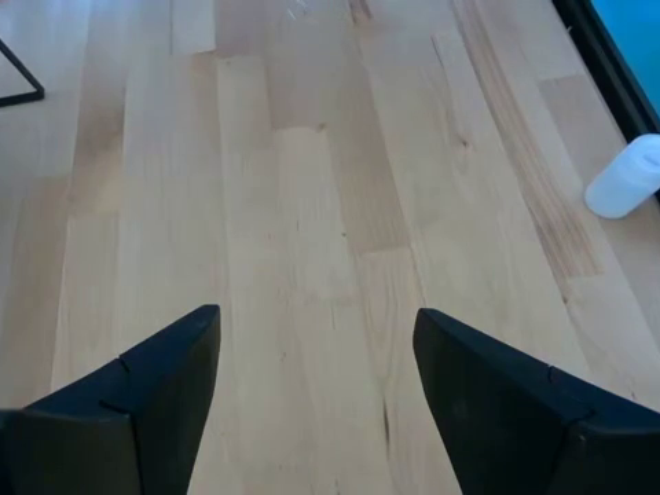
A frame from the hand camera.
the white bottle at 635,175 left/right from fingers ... Right 22.2 cm.
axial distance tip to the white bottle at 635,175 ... 19.1 cm.
